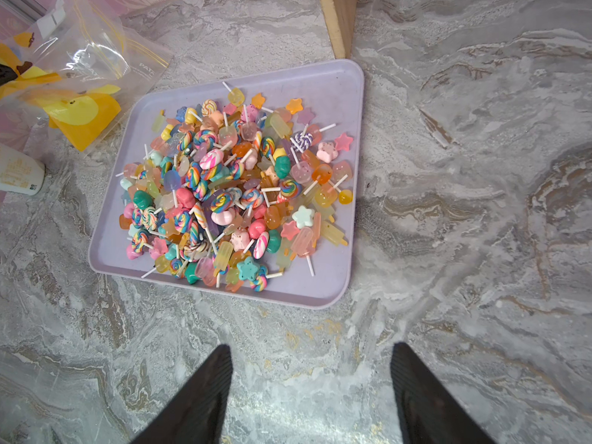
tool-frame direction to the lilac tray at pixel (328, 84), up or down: up
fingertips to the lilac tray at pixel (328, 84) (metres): 0.30
